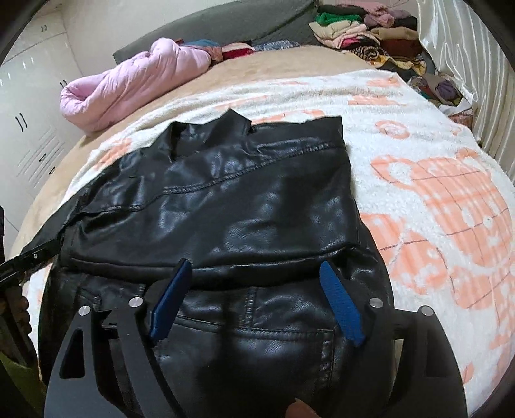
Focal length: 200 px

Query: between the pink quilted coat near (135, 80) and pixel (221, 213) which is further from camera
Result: the pink quilted coat near (135, 80)
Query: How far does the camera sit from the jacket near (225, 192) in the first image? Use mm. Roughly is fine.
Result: 195 millimetres
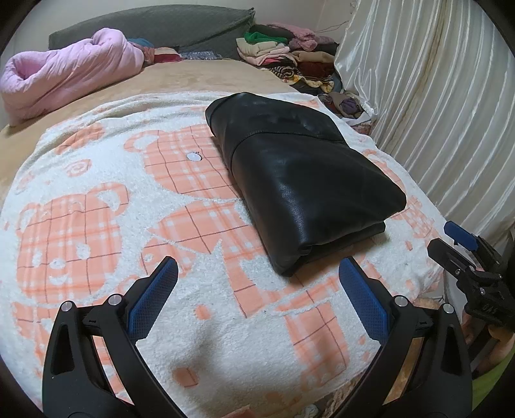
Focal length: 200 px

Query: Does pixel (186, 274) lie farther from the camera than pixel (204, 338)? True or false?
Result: true
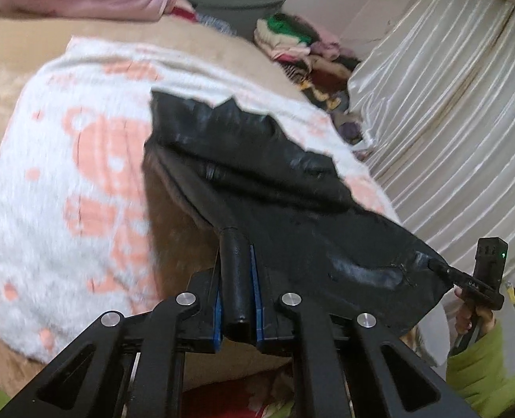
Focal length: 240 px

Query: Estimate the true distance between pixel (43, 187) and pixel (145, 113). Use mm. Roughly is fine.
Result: 234 millimetres
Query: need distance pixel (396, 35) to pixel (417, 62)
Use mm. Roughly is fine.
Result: 340 millimetres
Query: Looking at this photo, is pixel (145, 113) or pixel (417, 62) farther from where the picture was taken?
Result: pixel (417, 62)
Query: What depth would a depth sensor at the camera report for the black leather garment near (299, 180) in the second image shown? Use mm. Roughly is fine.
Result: 196 millimetres
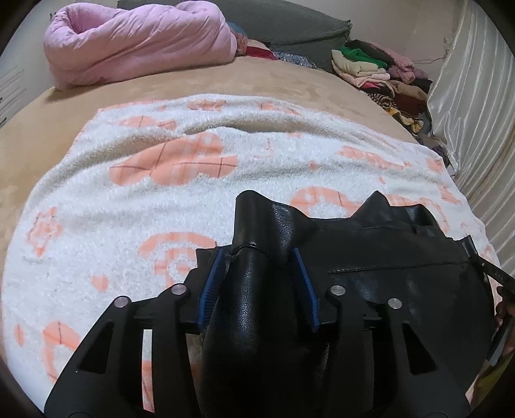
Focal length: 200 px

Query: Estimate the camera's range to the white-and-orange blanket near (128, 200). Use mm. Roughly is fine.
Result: 162 millimetres
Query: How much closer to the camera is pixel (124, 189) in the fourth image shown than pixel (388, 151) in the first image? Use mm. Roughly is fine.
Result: 48 millimetres
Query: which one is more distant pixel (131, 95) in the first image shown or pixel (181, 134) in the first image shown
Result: pixel (131, 95) in the first image shown
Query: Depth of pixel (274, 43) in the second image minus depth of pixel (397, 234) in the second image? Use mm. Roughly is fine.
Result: 899 millimetres
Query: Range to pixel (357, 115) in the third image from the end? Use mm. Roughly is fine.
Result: 1313 millimetres
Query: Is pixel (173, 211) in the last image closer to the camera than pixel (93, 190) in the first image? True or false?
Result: true
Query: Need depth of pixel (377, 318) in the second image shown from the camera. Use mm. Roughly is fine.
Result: 61 millimetres
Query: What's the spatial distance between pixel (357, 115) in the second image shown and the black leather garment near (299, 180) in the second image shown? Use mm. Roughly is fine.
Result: 1516 millimetres
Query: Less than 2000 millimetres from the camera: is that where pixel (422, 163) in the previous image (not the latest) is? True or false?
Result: true
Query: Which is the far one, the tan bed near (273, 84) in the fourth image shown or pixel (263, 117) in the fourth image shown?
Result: the tan bed near (273, 84) in the fourth image shown
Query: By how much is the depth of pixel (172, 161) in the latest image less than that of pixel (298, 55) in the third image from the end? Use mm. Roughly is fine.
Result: 1069 millimetres
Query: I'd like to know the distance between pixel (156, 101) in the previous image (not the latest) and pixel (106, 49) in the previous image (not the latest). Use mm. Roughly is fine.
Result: 292 millimetres
